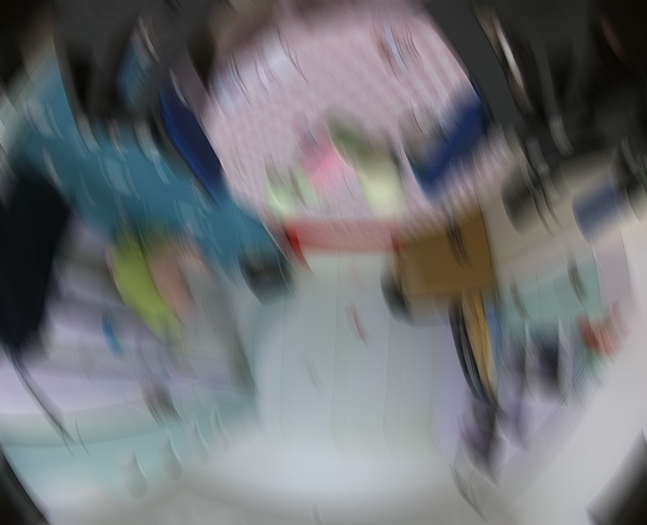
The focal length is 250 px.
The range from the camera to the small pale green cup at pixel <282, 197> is 45.0 centimetres.
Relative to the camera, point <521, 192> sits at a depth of 10.2 centimetres.
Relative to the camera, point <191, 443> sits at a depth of 88.5 centimetres.
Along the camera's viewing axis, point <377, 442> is 149.8 centimetres out.
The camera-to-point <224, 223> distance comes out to 124.3 centimetres.
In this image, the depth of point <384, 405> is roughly 158.9 centimetres.
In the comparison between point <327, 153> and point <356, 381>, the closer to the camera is point <327, 153>.
